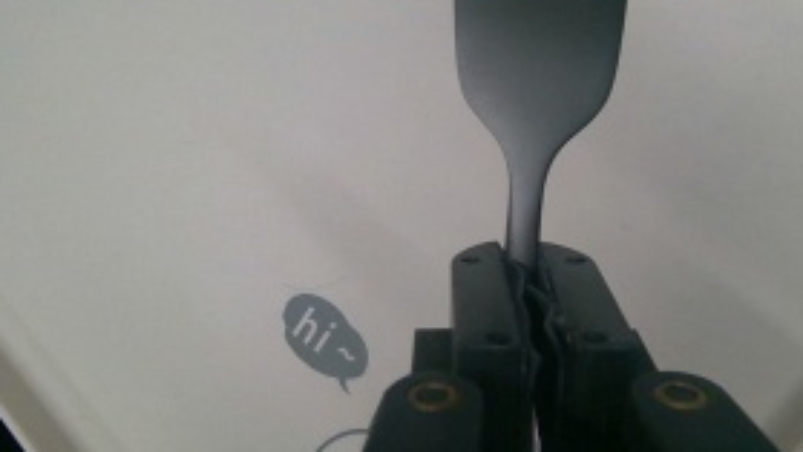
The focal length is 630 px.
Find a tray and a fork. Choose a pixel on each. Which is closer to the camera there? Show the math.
Tray: pixel (177, 159), depth: about 21.0 cm
Fork: pixel (536, 15), depth: about 9.8 cm
Depths: 9.8 < 21.0
Closer to the camera: fork
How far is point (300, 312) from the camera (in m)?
0.191
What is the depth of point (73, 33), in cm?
23.0
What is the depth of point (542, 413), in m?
0.086
